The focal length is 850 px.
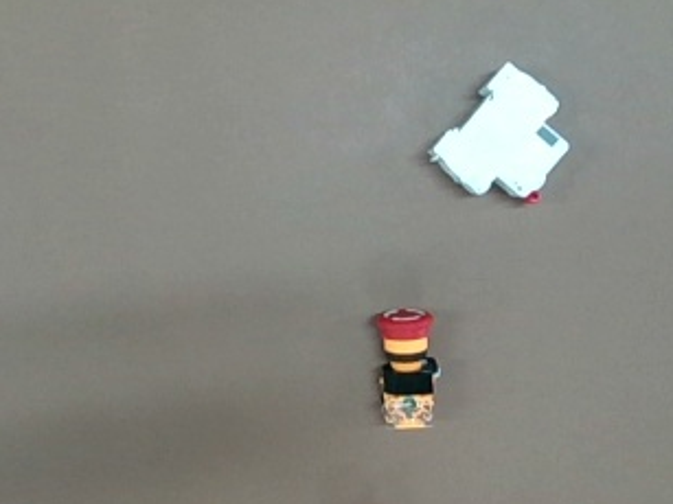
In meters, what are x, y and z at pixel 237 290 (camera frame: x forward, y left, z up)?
(0.591, 0.070, -0.027)

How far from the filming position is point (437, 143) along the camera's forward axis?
1.819 feet

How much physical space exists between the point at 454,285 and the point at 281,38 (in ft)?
0.678

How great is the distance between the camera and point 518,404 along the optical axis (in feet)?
1.963

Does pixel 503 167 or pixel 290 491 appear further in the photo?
pixel 290 491

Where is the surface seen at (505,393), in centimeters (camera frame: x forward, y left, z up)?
(59.8, -11.7, -9.9)

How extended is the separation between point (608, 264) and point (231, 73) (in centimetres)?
28.9

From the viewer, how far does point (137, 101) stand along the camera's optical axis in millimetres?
581

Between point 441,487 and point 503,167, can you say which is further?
point 441,487

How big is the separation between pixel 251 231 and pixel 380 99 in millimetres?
126

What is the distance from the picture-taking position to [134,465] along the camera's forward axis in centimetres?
60.1

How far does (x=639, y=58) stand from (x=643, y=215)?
105 millimetres

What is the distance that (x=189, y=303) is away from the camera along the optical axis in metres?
0.592

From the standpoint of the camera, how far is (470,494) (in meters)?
0.603

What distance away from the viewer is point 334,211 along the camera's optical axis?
1.928 feet

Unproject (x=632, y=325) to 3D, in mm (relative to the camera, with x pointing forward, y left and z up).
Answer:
(594, -202, -51)

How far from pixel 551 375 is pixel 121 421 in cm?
30.5

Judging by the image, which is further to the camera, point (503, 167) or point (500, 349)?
point (500, 349)

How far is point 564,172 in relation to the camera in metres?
0.586

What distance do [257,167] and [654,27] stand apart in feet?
0.920

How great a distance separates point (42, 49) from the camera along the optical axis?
578mm
